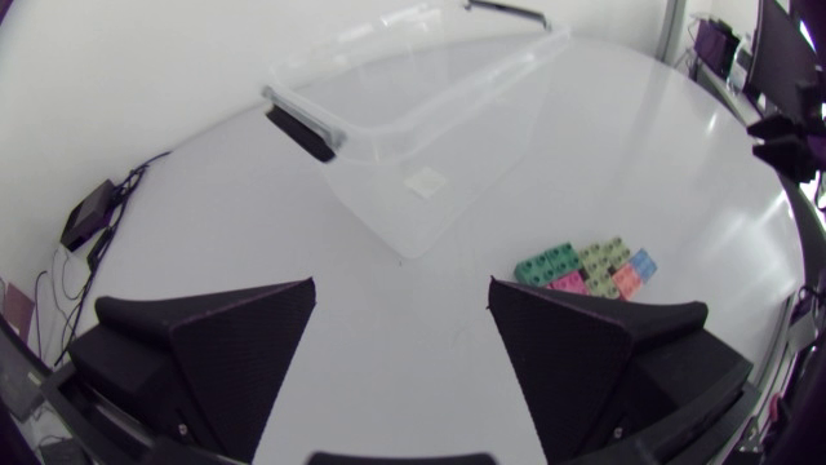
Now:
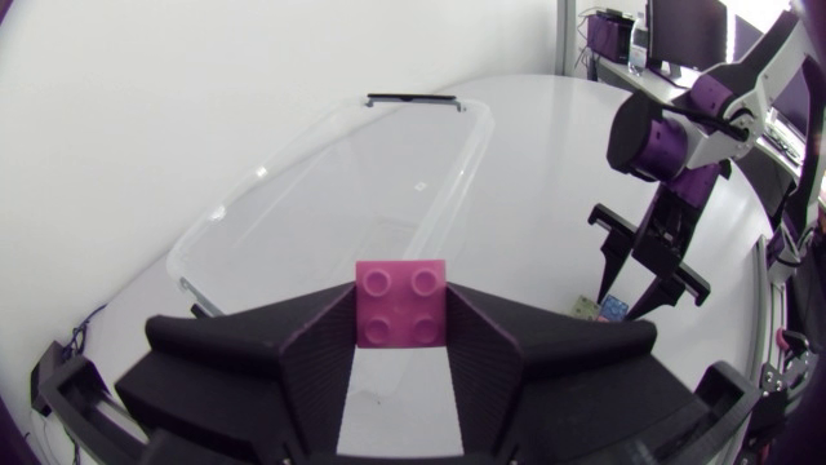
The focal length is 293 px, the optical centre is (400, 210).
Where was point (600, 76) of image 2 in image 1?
[700, 82]
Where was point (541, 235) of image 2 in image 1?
[598, 175]
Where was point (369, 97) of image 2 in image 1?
[469, 2]
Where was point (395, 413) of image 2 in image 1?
[411, 278]
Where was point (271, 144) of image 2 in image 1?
[371, 37]
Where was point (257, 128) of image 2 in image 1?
[360, 20]
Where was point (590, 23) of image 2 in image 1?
[700, 27]
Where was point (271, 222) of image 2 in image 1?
[358, 76]
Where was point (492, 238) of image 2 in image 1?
[552, 160]
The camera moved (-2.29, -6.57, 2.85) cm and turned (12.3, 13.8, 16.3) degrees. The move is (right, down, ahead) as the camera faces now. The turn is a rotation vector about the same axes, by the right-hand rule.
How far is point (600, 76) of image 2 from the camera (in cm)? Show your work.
Match in image 1: (700, 82)
Lens distortion: too large to triangulate
Estimated depth ≈ 108.8 cm
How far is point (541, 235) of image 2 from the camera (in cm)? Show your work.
Match in image 1: (598, 175)
Lens distortion: too large to triangulate
Estimated depth ≈ 36.0 cm
